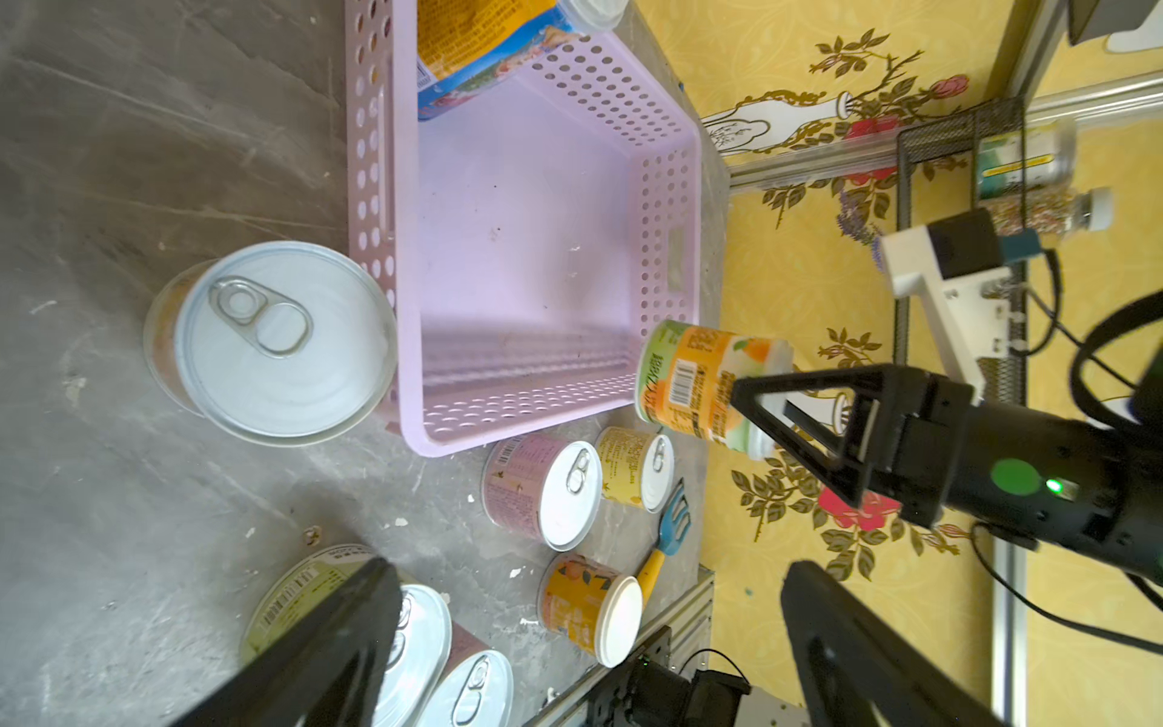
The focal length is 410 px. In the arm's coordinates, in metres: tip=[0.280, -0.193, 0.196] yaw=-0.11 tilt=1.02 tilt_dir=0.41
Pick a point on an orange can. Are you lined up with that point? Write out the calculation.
Orange can: at (591, 599)
Where the gripper would land, going straight down: (276, 451)
Offset right in the image ≈ 0.203 m
Offset up in the image ≈ -0.155 m
Image right, in the arm's axes = (cos(yaw), sin(yaw)) = (cos(-0.11), sin(-0.11)) = (0.994, -0.110)
Image up, in the arm's axes = (-sin(yaw), cos(yaw)) = (0.110, 0.994)
Move = offset right × image right + offset up × image up = 0.203 × (0.994, -0.110) + (-0.155) × (0.110, 0.994) = (0.185, -0.176) m
Target = tip + move = (0.280, -0.193) + (0.185, -0.176) = (0.465, -0.369) m
Length of the move = √(0.185² + (-0.176)²) = 0.255 m
Lined up (within 0.02 m)? 0.255 ≥ 0.02, so no
